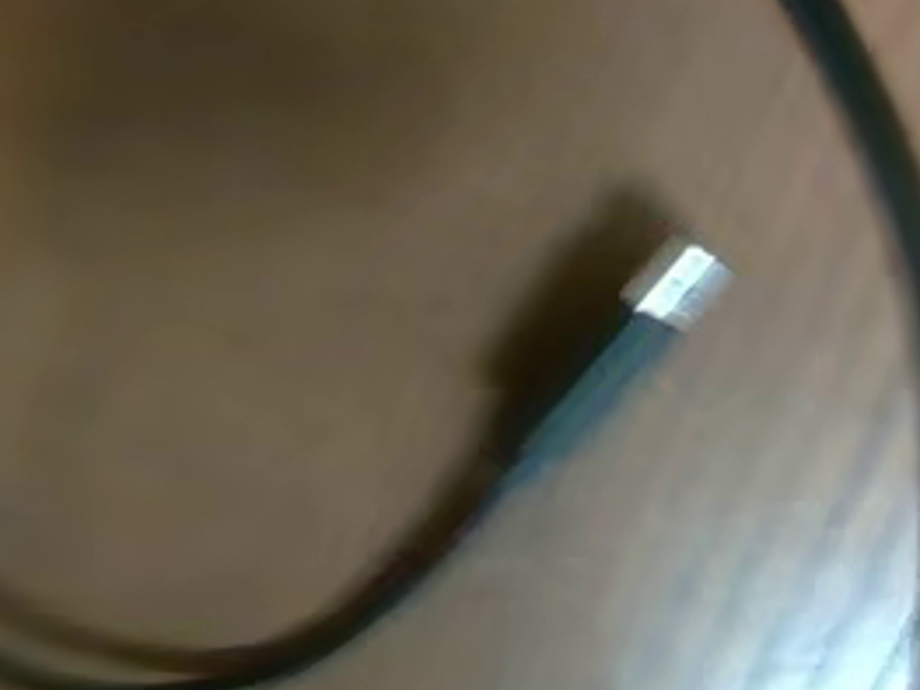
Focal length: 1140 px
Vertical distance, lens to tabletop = 181 mm.
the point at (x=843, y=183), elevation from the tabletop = 0 mm.
